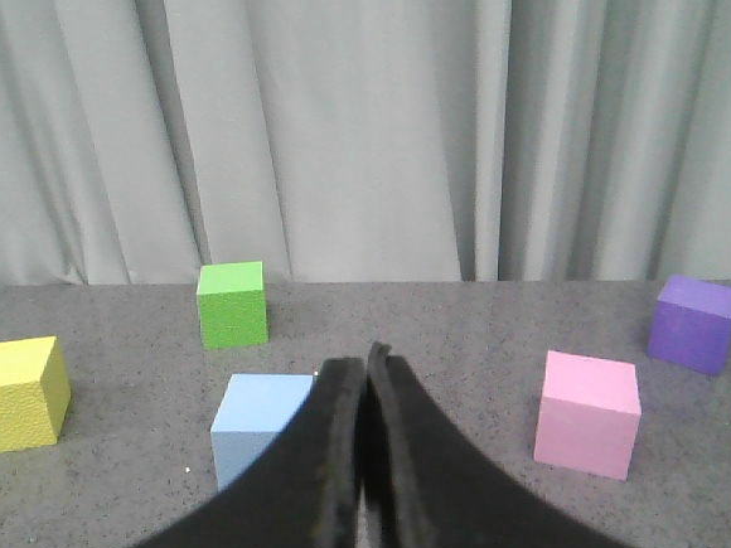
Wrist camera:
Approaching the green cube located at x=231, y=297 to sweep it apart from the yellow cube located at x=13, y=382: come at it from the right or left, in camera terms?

left

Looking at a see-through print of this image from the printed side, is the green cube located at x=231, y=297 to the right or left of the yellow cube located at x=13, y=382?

right

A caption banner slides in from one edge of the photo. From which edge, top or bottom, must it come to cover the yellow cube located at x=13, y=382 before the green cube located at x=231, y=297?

bottom

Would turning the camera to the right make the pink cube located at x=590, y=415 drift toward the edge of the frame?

no

